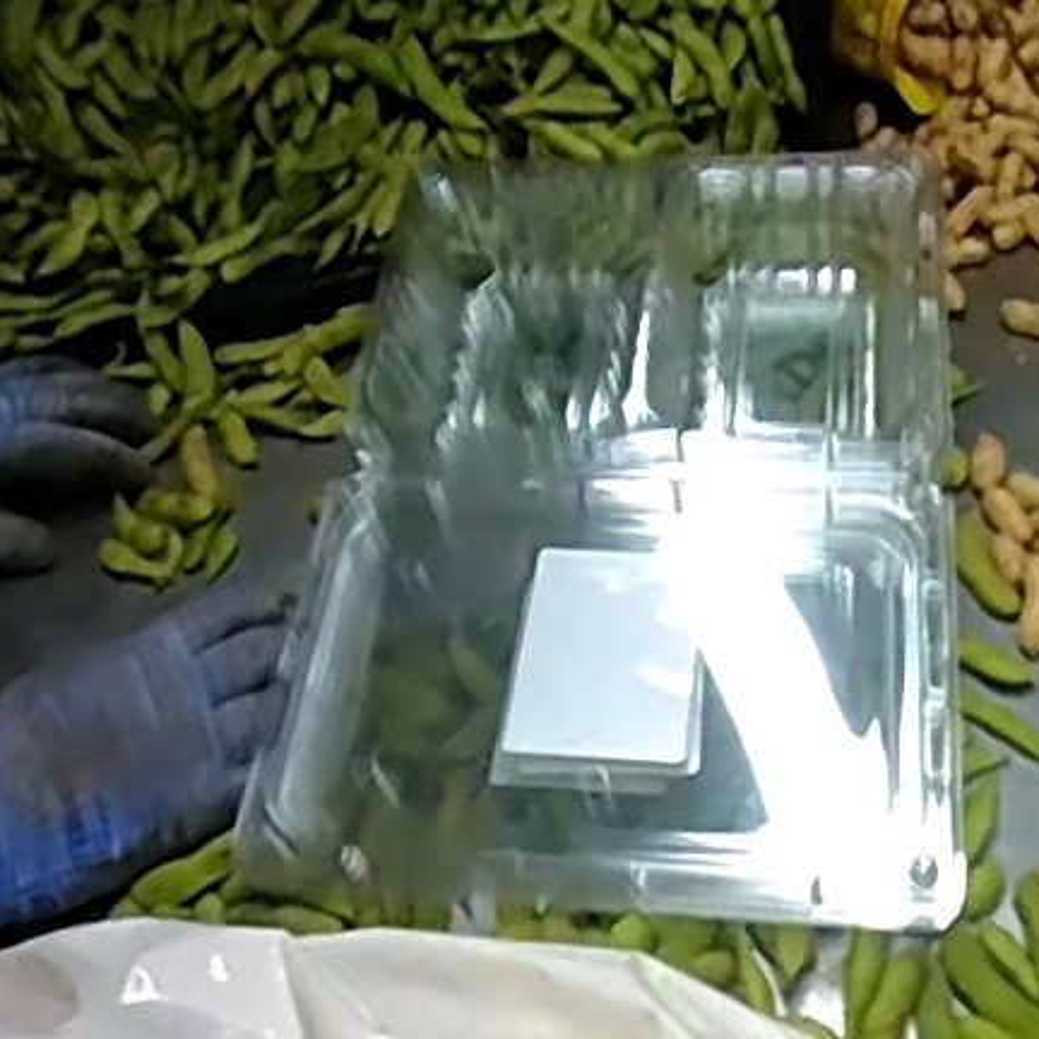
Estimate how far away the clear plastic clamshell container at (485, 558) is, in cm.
54.6
